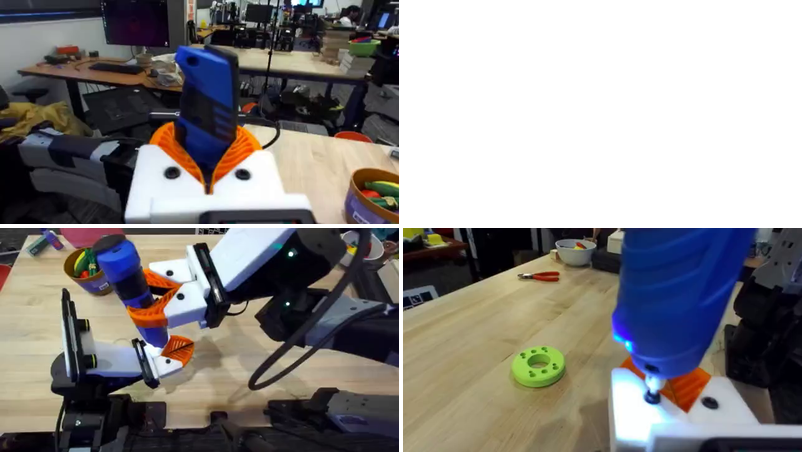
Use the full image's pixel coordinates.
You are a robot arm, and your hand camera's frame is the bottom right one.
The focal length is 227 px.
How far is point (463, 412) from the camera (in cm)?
32.0
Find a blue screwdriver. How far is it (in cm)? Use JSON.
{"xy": [676, 296], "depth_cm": 9.7}
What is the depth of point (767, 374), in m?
0.403
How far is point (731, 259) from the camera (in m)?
0.090
